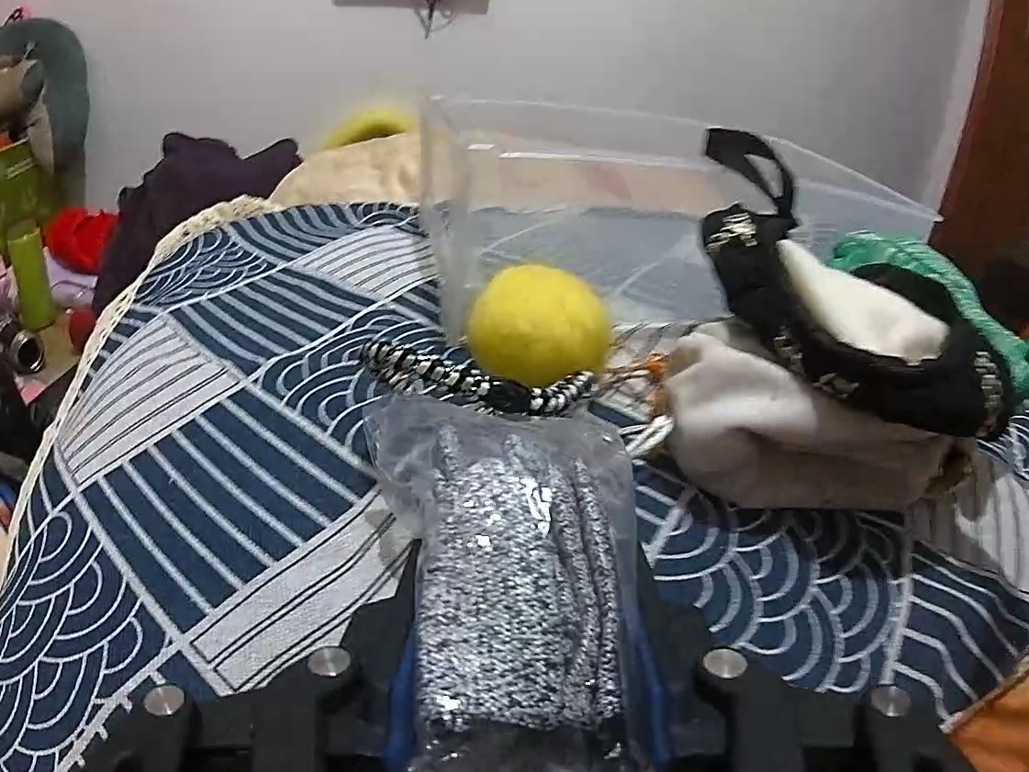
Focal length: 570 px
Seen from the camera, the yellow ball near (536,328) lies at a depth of 0.17 m.
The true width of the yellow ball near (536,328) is 0.05 m.
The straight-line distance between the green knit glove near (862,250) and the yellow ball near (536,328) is 0.14 m.
